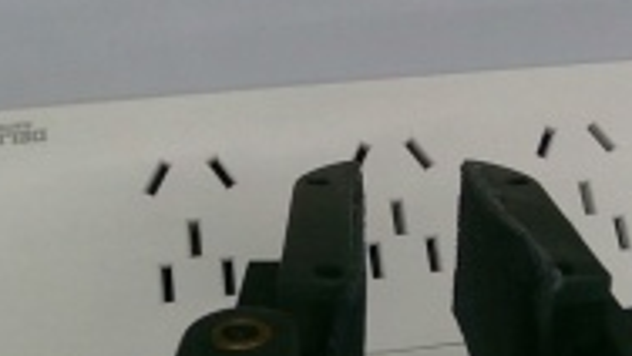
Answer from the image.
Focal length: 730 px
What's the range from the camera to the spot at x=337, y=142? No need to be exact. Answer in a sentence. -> It's 17 cm away.
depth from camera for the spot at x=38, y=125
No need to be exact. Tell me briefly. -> Estimated at 16 cm.
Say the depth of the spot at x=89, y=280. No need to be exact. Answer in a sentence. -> I'd estimate 15 cm.
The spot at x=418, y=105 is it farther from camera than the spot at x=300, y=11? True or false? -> False
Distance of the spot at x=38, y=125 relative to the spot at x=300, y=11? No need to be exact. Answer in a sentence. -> It's about 8 cm.
